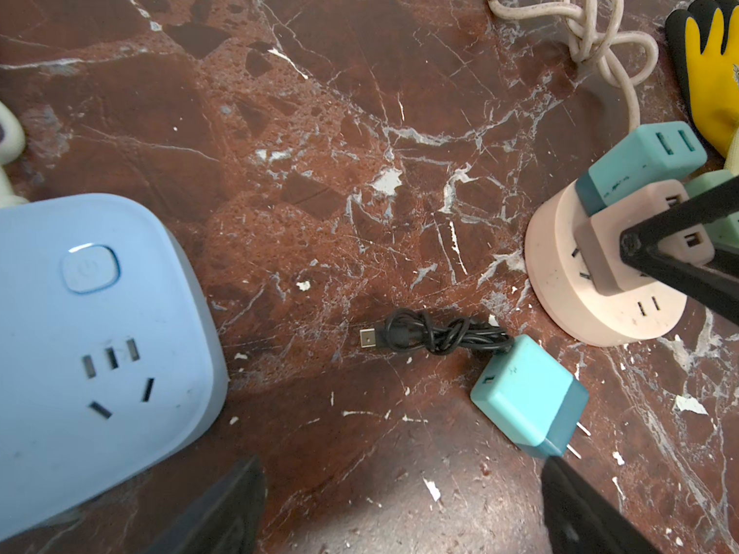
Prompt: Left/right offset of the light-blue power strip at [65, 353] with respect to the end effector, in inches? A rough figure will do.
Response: 4 inches to the left

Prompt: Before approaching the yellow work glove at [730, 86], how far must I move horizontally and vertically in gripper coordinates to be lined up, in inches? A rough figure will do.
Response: 12 inches to the right; 4 inches up

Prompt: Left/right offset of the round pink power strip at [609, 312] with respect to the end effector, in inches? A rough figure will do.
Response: 5 inches to the right

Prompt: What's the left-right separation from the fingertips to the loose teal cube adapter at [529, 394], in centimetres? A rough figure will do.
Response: 6 centimetres to the right

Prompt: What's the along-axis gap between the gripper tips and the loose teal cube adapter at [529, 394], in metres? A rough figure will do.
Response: 0.06 metres

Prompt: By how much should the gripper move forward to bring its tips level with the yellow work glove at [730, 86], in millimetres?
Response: 277 millimetres

